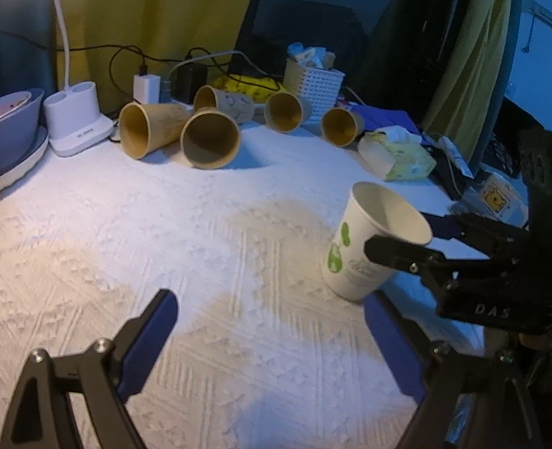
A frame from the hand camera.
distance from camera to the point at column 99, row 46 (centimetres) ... 23.2
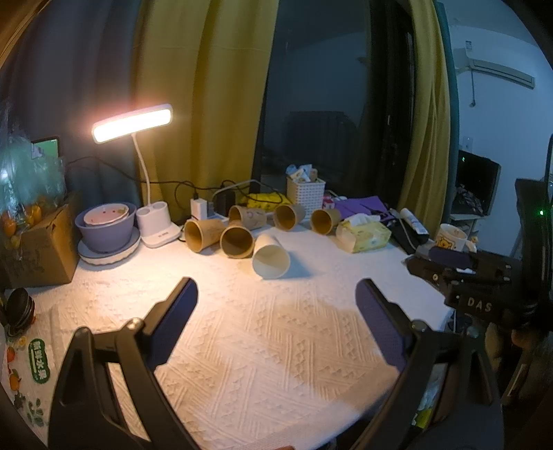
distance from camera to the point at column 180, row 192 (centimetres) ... 51.6
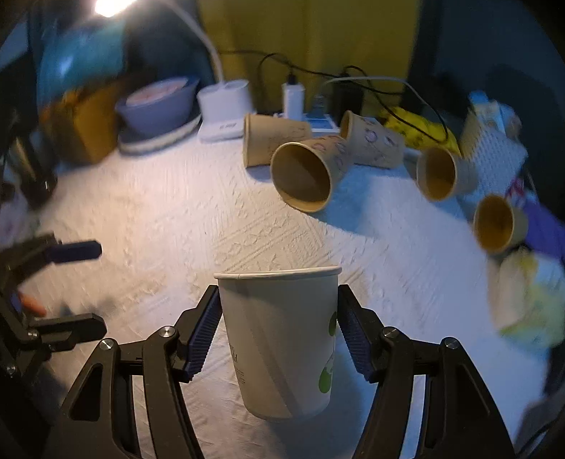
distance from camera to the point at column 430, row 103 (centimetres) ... 30.5
